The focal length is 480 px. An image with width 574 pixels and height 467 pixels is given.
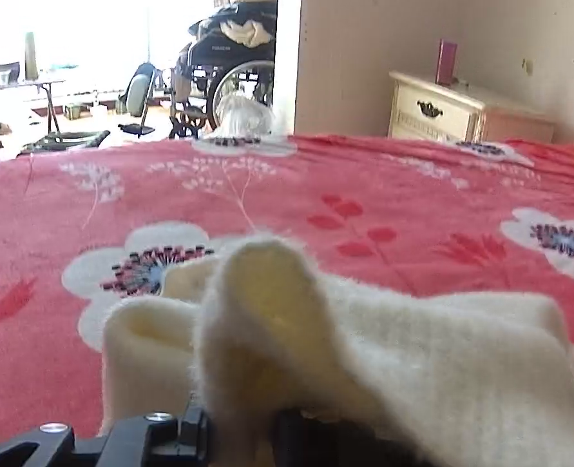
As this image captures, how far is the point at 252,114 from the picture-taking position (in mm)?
2086

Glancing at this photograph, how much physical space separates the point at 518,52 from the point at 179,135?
1.630 metres

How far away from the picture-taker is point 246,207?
674mm

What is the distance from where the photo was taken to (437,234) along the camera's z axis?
0.655 m

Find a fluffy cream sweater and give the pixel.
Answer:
[430, 358]

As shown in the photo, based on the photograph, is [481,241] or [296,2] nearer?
[481,241]

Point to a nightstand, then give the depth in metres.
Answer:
(449,113), 1.514 metres

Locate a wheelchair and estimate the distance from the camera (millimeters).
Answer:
[230, 81], 2196 millimeters

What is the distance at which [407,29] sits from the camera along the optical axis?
1.856 m

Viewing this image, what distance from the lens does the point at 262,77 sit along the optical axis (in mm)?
2163

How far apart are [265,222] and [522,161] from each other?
2.458 ft

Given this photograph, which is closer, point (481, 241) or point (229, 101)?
point (481, 241)

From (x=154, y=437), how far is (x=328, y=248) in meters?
0.511

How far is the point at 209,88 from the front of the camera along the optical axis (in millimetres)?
2233

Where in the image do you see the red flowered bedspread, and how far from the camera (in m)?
(365, 191), 0.766 m

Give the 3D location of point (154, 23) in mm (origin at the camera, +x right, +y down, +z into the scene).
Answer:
(-870, -1458, 3004)

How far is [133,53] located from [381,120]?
6.373ft

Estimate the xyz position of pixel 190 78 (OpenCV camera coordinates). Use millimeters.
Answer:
(-459, -769, 2258)

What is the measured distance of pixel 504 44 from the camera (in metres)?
1.704

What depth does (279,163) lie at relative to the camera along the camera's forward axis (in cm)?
84.0

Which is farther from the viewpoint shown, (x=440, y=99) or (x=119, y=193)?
(x=440, y=99)
